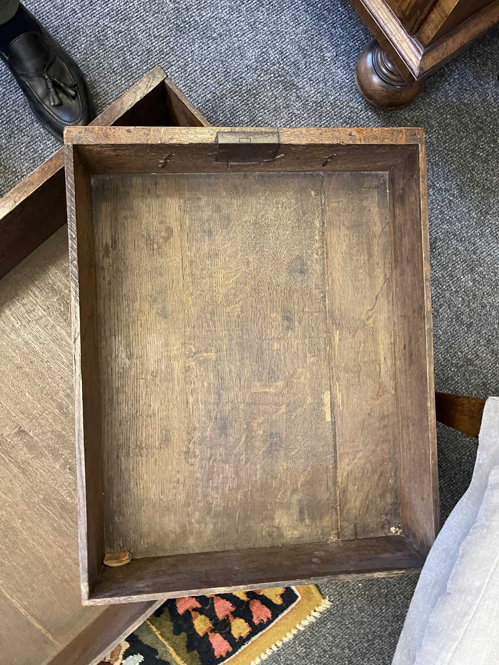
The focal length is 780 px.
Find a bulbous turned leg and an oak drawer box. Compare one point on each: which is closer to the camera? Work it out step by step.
Bulbous turned leg: pixel (383, 80), depth ≈ 119.4 cm
Oak drawer box: pixel (248, 357), depth ≈ 95.0 cm
Comparison: 95.0 < 119.4
Answer: oak drawer box
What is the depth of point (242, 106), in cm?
124.2
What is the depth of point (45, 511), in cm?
104.6
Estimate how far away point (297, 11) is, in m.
1.259
